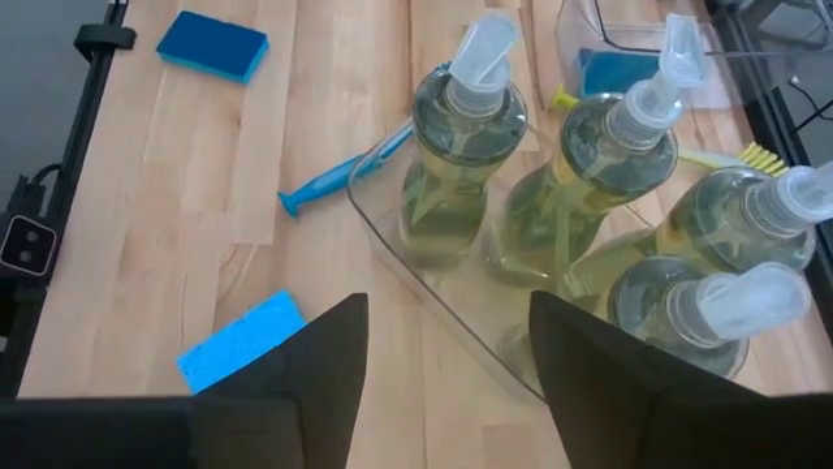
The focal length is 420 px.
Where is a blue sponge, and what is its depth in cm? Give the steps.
Pixel: (206, 44)
Endpoints: (166, 32), (259, 59)
Span in pixels = sqrt((259 - 166)**2 + (59 - 32)**2) = 97 px
Actual span ~ 11.0 cm
Distance = focal length * actual span / span in pixels = 420 * 11.0 / 97 = 47.6 cm
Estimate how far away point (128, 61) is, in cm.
46.4
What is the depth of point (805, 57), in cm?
40.3
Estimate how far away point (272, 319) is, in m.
0.359
